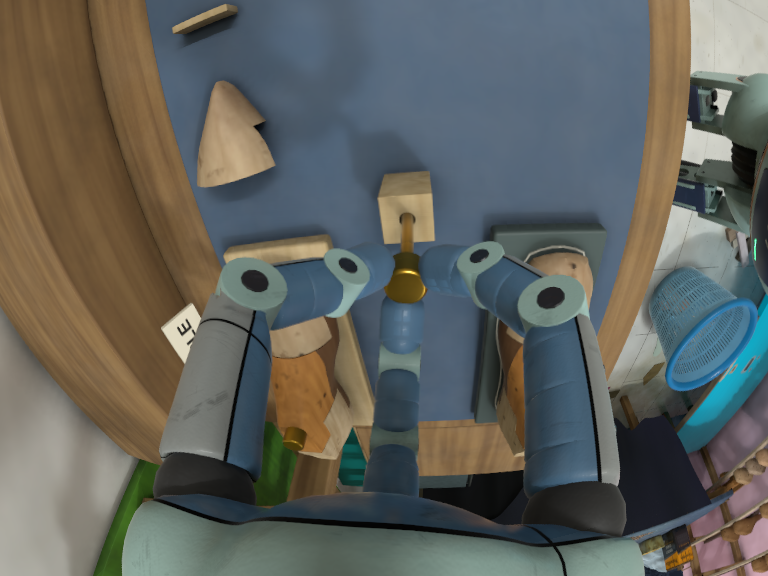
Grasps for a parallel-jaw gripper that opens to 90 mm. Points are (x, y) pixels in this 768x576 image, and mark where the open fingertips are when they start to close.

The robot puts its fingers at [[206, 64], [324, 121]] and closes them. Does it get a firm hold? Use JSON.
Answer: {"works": false, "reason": "slips"}

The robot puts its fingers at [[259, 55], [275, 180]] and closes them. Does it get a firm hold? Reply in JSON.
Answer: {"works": false, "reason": "slips"}

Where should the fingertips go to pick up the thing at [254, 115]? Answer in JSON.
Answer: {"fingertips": [[194, 148], [288, 132]]}

